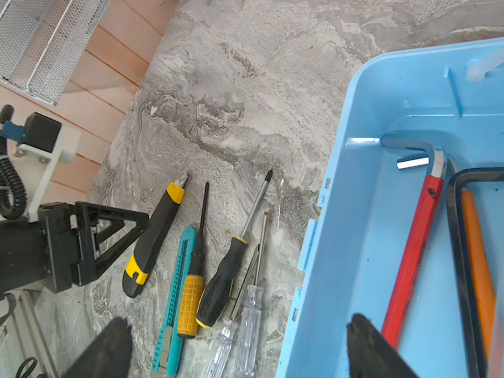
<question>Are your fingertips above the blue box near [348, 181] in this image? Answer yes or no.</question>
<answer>no</answer>
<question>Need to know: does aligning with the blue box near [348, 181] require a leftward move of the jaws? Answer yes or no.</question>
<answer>no</answer>
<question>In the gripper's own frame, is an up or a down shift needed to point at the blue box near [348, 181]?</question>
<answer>down</answer>
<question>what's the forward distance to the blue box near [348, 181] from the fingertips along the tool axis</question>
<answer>about 12.8 centimetres</answer>
